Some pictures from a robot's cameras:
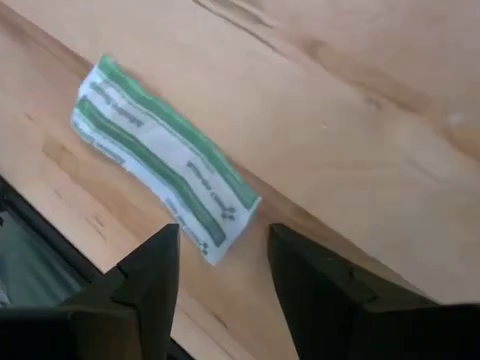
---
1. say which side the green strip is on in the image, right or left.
Left
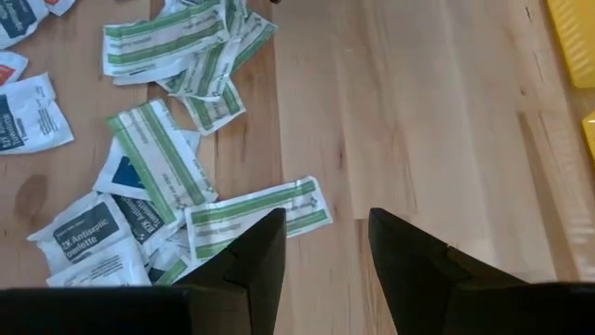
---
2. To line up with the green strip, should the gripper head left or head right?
Left
